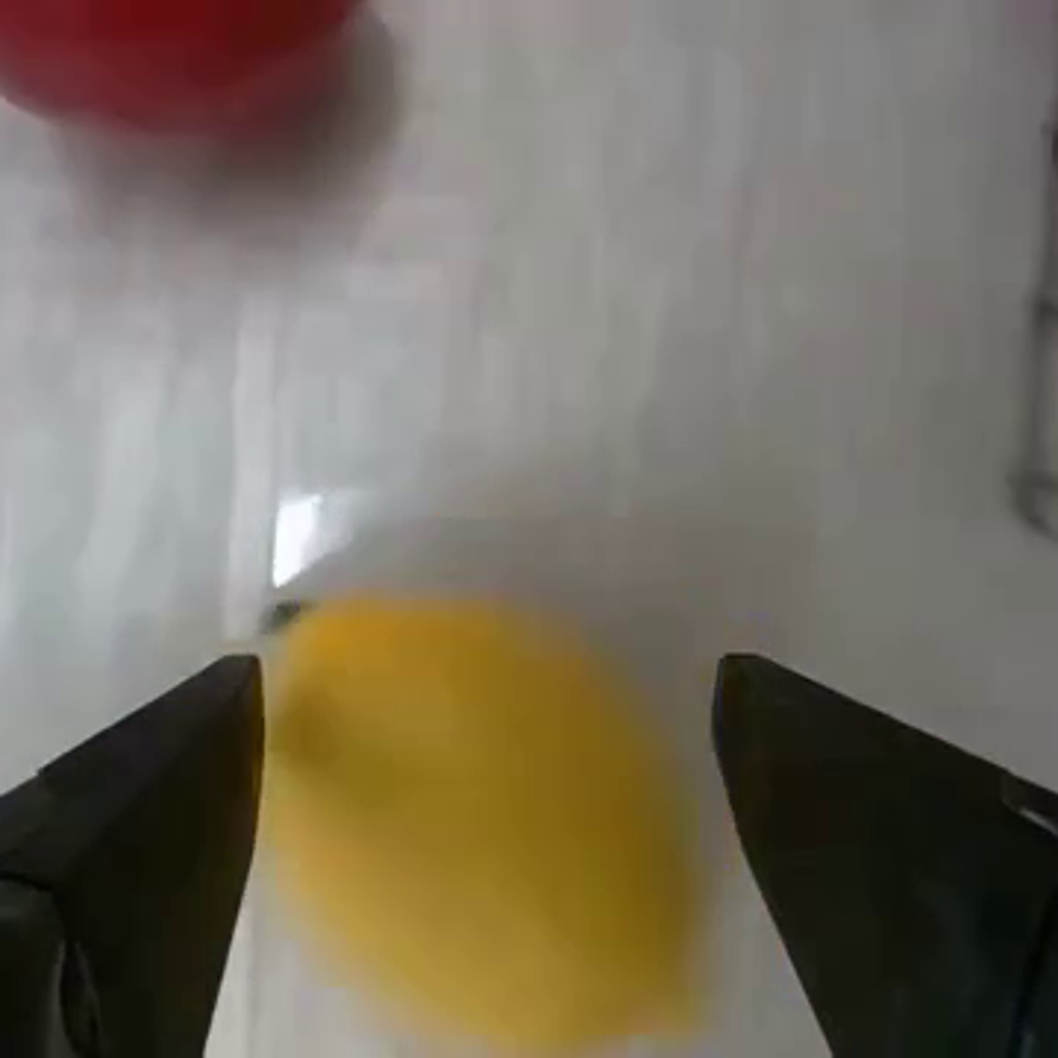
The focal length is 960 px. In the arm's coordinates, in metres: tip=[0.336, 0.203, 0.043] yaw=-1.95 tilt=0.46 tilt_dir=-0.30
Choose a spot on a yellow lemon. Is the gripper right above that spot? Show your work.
Yellow lemon: at (468, 809)
Going straight down, the gripper lands at: (483, 693)
Offset right in the image ≈ -0.002 m
Offset up in the image ≈ -0.016 m
Image right, in the arm's axes = (cos(yaw), sin(yaw)) = (cos(-1.95), sin(-1.95)) = (-0.370, -0.929)
Image up, in the arm's axes = (-sin(yaw), cos(yaw)) = (0.929, -0.370)
Move = offset right × image right + offset up × image up = -0.002 × (-0.370, -0.929) + (-0.016) × (0.929, -0.370) = (-0.014, 0.008) m
Target = tip + move = (0.336, 0.203) + (-0.014, 0.008) = (0.322, 0.211) m
Length of the move = √((-0.014)² + 0.008²) = 0.016 m
Lined up (within 0.02 m)? 0.016 < 0.02, so yes
